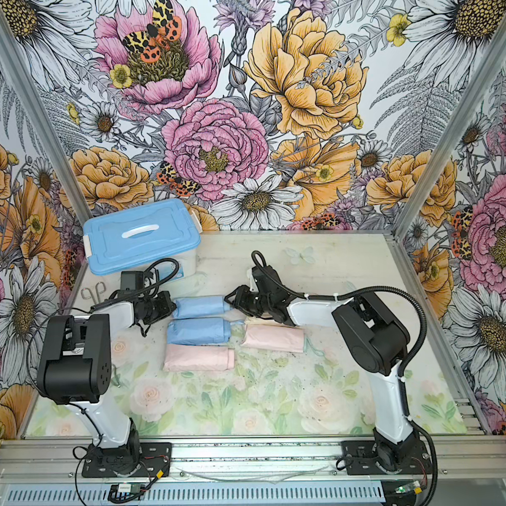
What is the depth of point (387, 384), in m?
0.578
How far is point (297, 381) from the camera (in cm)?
87.8
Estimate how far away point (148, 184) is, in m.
1.119
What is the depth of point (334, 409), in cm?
83.5
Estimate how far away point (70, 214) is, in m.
1.116
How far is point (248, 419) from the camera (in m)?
0.820
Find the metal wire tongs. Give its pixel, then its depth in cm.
(99, 282), 107.9 cm
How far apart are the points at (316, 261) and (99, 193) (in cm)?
81.5
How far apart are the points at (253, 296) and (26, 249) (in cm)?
63.5
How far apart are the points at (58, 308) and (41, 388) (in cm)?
62.3
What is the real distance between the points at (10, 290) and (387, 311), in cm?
88.1
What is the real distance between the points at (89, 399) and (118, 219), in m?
0.664
